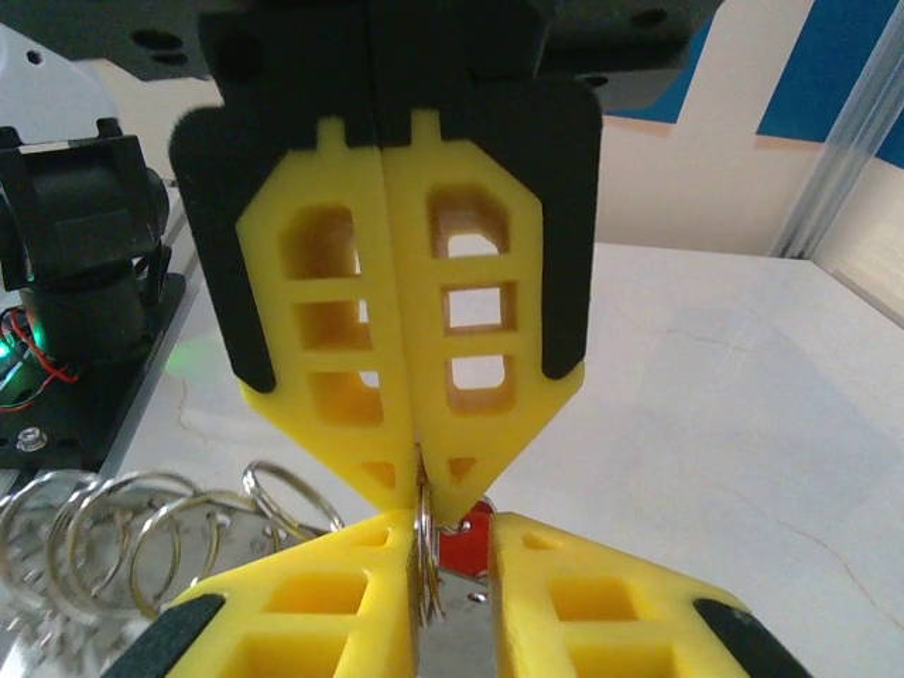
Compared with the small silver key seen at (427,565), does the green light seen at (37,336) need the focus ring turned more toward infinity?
yes
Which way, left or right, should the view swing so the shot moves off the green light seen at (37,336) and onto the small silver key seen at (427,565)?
right
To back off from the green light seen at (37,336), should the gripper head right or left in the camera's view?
right
